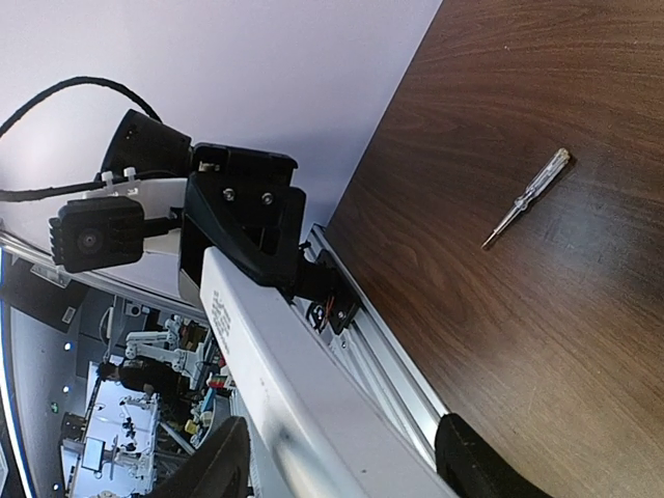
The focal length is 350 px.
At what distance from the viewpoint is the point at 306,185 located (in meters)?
0.73

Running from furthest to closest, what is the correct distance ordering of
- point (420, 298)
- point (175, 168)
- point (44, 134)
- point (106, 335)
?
1. point (106, 335)
2. point (44, 134)
3. point (420, 298)
4. point (175, 168)

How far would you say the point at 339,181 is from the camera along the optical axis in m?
0.74

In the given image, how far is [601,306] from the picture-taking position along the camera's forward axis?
0.21 meters

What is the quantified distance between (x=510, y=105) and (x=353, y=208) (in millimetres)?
350

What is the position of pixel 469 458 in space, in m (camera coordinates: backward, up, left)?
(-0.066, -0.048, -0.030)

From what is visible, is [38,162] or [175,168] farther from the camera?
[38,162]

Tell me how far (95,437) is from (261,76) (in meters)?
3.69

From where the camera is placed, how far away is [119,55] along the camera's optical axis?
20.48 inches

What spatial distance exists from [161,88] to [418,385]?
658mm

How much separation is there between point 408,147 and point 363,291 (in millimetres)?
237

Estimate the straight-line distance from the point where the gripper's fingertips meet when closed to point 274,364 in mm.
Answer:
29

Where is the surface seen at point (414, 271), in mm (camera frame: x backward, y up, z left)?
(-435, -31, -97)

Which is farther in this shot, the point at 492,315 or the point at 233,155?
the point at 492,315

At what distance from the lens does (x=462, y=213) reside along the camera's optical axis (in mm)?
389

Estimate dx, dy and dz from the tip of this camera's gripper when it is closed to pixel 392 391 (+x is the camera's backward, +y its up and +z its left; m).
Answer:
(-0.297, -0.117, -0.064)

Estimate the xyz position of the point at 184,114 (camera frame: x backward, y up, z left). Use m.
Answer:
(-0.605, 0.255, 0.295)

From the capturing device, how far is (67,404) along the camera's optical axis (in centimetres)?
317.2

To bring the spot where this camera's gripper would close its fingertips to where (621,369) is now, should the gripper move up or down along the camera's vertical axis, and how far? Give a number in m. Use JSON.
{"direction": "down", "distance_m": 0.032}

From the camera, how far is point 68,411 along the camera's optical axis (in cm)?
310.5

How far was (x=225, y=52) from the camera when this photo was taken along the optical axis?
582 mm

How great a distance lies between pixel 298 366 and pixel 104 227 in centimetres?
13.3

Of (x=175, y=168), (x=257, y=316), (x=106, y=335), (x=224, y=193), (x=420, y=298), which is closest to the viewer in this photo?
(x=257, y=316)

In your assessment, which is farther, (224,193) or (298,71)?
(298,71)

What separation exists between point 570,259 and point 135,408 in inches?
157.96

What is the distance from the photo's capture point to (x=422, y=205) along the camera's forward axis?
46.2cm

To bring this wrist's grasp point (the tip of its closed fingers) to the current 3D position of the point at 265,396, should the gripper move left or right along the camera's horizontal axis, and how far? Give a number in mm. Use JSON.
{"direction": "left", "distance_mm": 22}
